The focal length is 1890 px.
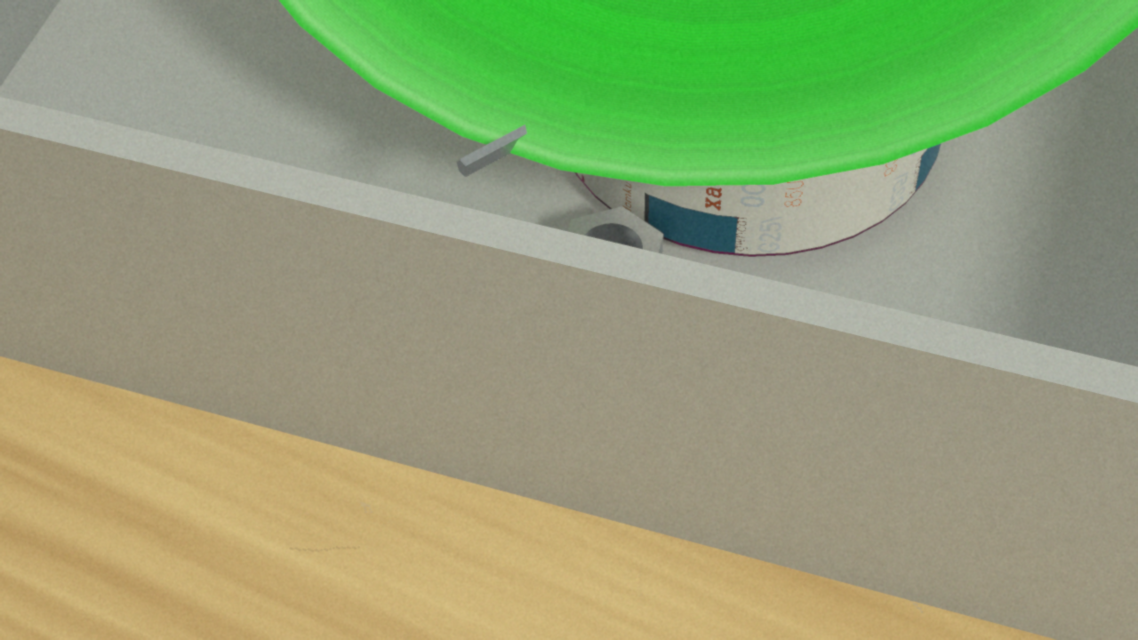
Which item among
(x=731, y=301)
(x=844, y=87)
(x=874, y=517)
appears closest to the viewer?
(x=731, y=301)

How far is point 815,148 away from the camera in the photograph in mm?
352

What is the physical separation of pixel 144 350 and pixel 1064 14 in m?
0.19

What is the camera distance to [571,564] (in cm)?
35.5

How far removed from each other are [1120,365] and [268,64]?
8.61 inches

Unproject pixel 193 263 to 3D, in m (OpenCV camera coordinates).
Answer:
(-0.067, -0.010, 0.336)

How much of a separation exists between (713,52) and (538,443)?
3.39 inches

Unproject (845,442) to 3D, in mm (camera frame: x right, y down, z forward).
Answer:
(46, 20, 316)

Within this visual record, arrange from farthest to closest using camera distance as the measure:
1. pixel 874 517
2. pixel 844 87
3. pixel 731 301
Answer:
pixel 844 87
pixel 874 517
pixel 731 301

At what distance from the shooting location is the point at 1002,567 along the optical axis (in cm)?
33.1

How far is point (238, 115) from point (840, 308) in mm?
177

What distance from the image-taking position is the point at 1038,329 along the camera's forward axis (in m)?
0.38

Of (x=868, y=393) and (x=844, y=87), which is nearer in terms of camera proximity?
(x=868, y=393)

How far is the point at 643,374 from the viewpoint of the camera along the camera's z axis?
31.9cm

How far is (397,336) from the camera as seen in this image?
334mm

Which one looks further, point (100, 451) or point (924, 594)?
point (100, 451)

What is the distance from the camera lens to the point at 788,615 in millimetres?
347

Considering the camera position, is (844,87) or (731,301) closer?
(731,301)

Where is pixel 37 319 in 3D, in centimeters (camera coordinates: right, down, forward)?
(-10.4, 0.0, 37.0)

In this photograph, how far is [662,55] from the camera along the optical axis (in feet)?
1.22

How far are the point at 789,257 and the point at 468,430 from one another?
8.4 cm

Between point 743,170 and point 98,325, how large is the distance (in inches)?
5.00

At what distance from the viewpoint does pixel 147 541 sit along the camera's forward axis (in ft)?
1.18
